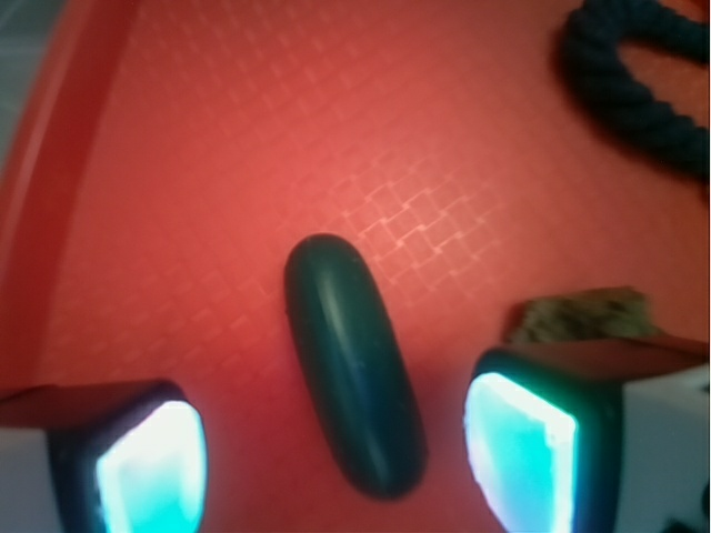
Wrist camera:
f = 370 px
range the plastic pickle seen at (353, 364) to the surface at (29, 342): 9.5 cm.
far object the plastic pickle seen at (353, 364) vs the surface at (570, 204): The surface at (570, 204).
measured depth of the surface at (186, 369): 10.4 cm.
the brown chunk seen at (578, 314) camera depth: 9.0 cm.
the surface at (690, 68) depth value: 11.8 cm.
